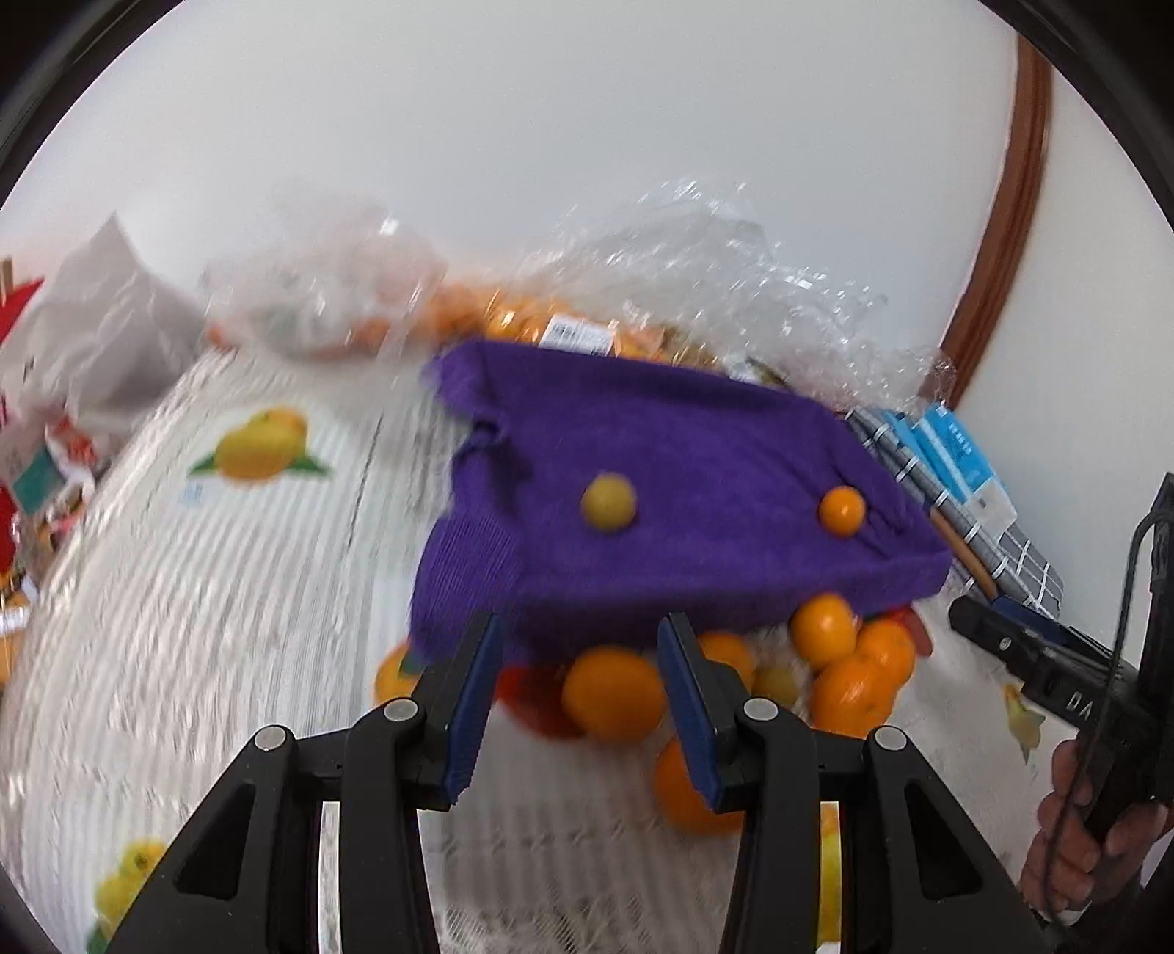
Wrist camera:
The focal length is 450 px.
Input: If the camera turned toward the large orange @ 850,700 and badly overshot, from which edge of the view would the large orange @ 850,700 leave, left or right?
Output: left
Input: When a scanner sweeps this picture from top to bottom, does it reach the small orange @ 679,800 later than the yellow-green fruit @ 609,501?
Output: yes
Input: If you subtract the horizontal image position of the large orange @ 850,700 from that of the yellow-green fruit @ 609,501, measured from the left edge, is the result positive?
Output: no
